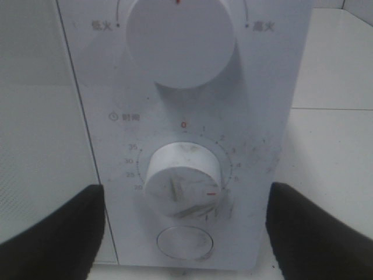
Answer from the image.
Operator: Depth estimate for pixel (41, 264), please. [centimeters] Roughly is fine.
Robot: 7 cm
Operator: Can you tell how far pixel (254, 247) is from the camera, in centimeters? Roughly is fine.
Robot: 19 cm
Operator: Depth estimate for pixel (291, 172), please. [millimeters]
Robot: 304 mm
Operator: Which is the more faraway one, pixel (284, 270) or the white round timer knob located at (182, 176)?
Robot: the white round timer knob located at (182, 176)
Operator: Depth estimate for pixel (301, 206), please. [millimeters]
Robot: 96 mm
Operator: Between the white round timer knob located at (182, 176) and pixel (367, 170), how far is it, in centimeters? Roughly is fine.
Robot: 26 cm
